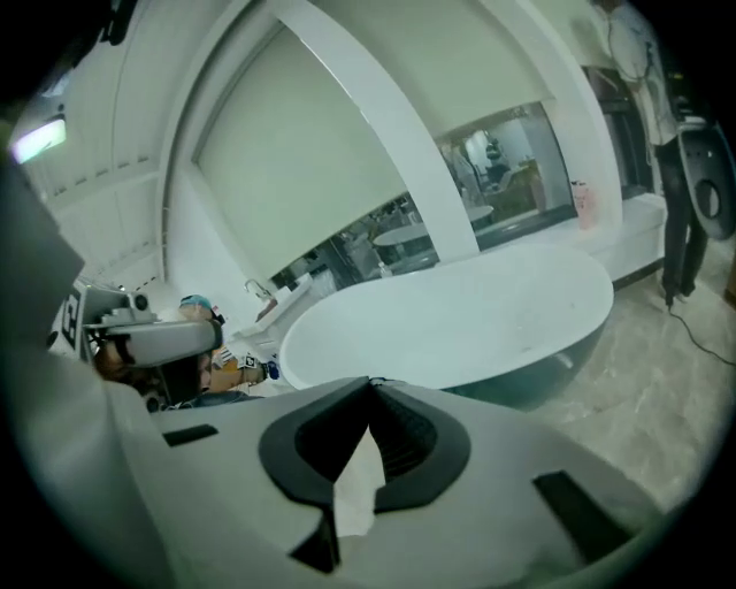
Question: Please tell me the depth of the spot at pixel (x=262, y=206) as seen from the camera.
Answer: 116.9 cm.

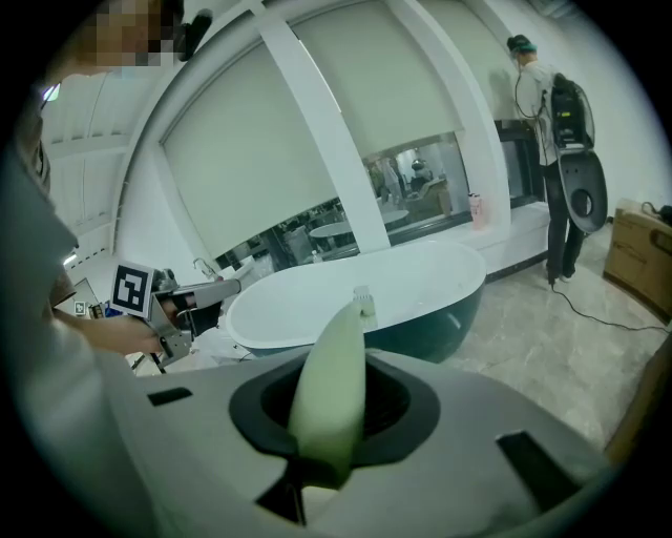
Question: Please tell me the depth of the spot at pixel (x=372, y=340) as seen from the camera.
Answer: 48.7 cm.

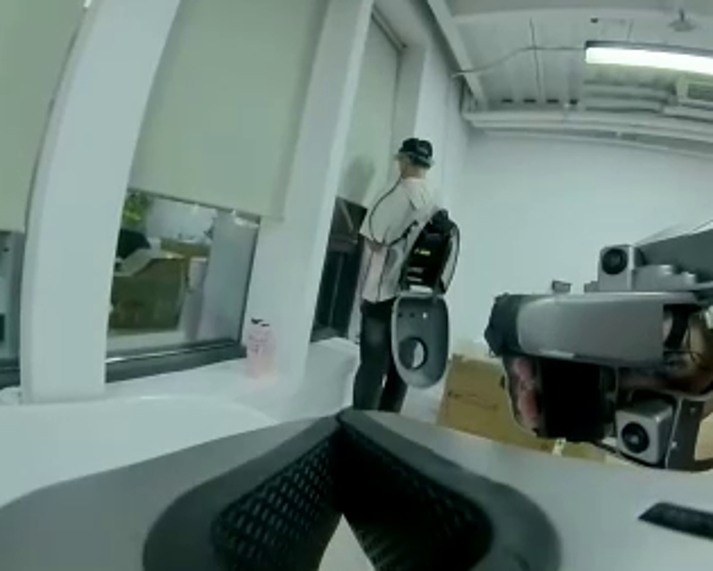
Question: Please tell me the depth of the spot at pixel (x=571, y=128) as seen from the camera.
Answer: 266.0 cm.

